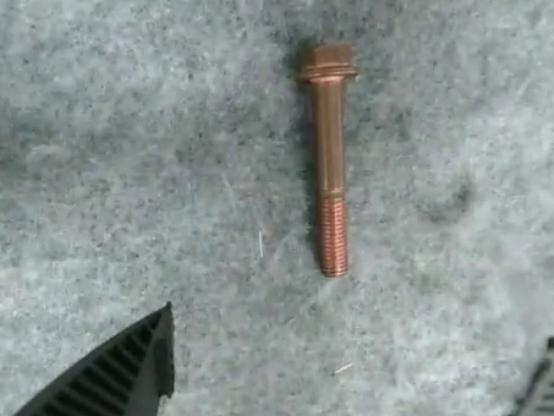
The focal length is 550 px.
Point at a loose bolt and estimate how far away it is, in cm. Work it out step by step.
Pixel: (330, 158)
Opposite edges: (327, 44), (327, 275)
Apparent size = 275 − 44 = 231 px
Physical size ≈ 7.5 cm
Depth = focal length × physical size ÷ apparent size = 550 × 7.5 ÷ 231 = 17.9 cm
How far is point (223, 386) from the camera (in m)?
0.19
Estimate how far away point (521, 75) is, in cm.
19.3
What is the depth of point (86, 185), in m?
0.18
